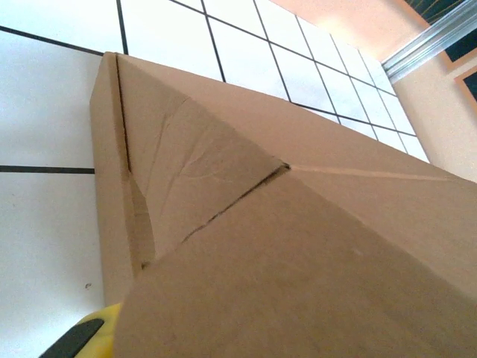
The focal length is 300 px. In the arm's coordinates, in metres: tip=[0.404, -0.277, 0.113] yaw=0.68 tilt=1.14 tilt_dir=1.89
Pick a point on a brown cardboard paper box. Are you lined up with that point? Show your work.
Brown cardboard paper box: at (294, 236)
Spot straight below the gripper: (130, 319)
Gap right in the picture ≈ -0.019 m (measured parallel to the ground, though from here the point appears right of the landing spot)
Gap up in the picture ≈ 0.001 m
Picture right, in the arm's axes = (cos(yaw), sin(yaw)) = (cos(0.68), sin(0.68)) = (0.778, 0.629)
Picture up, in the arm's axes = (-sin(yaw), cos(yaw)) = (-0.629, 0.778)
Move = gap right · picture right + gap up · picture up = -0.019 · (0.778, 0.629) + 0.001 · (-0.629, 0.778) = (-0.015, -0.011) m
New position = tip + move = (0.404, -0.277) + (-0.015, -0.011) = (0.389, -0.288) m
Distance to move = √((-0.015)² + (-0.011)²) = 0.019 m
Lined up (within 0.02 m)? 0.019 < 0.02, so yes
